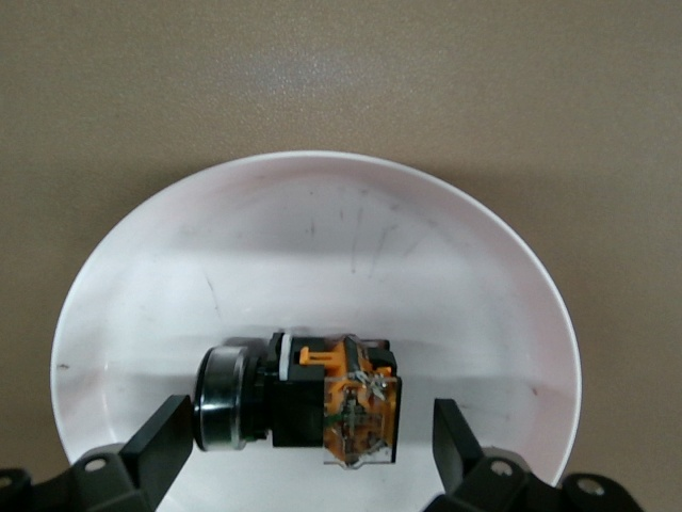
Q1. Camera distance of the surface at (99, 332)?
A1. 15.0 cm

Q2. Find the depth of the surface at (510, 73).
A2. 13.4 cm

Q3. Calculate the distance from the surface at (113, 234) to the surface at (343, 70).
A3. 9.0 cm

